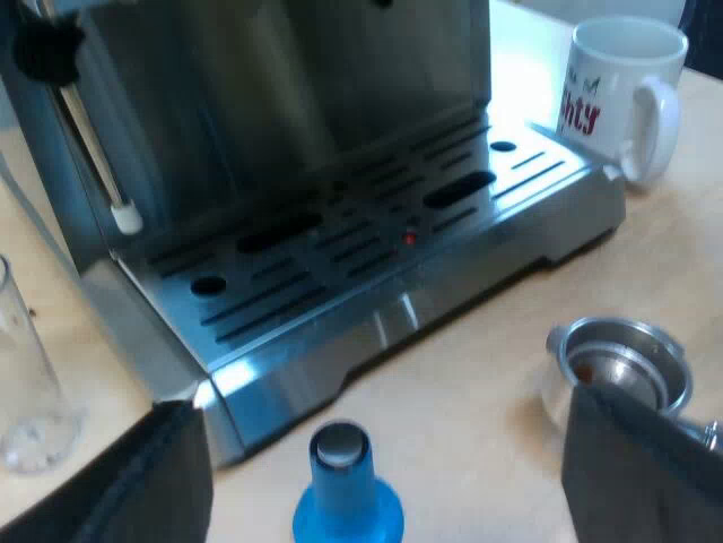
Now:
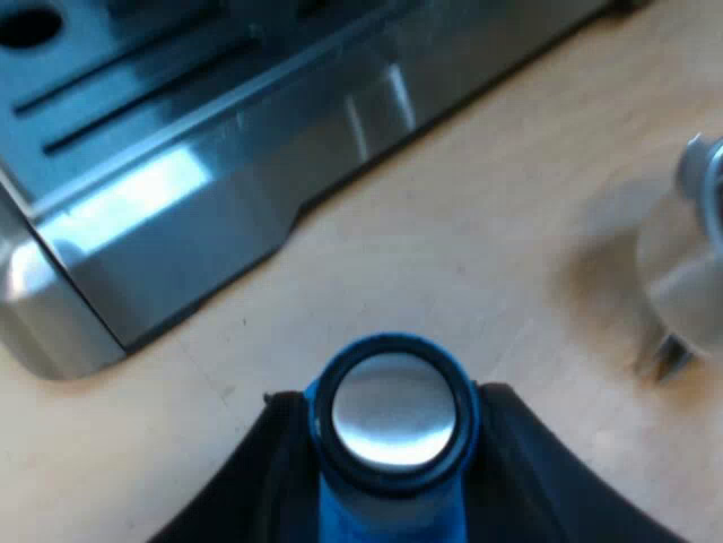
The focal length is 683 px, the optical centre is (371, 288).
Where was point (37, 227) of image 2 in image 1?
[210, 375]
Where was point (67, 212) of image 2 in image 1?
[225, 369]
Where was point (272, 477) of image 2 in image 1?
on the gripper
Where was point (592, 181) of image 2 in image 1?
[532, 362]
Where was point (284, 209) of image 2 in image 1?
[338, 374]
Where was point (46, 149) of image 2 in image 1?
[216, 340]
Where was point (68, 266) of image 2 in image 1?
[226, 396]
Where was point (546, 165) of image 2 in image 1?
[502, 354]
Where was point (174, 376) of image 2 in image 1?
[271, 477]
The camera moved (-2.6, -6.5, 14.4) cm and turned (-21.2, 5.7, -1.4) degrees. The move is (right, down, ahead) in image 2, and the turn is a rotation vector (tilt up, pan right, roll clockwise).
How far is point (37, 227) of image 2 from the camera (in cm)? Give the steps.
Same point in image 1: (210, 375)
Lens distortion: small
Corrected for the turn = (210, 375) rotated by (21.2, -5.7, 1.4) degrees = (132, 112)
Disparity in y = 112 − 227 = -115 px
Pixels from centre = 112 − 288 = -176 px
Depth = (focal length × move down − pixels from centre × move ahead) ÷ disparity = (683 × (-6.5) − (-176) × 14.4) ÷ (-115) = (-4439.5 − (-2534.4)) ÷ (-115) = -1905.1 ÷ (-115) = 16.6 cm
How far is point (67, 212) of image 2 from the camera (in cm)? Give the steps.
Same point in image 1: (225, 369)
Lens distortion: small
Corrected for the turn = (225, 369) rotated by (21.2, -5.7, 1.4) degrees = (148, 106)
Disparity in y = 106 − 212 = -106 px
Pixels from centre = 106 − 288 = -182 px
Depth = (focal length × move down − pixels from centre × move ahead) ÷ disparity = (683 × (-6.5) − (-182) × 14.4) ÷ (-106) = (-4439.5 − (-2620.8)) ÷ (-106) = -1818.7 ÷ (-106) = 17.2 cm
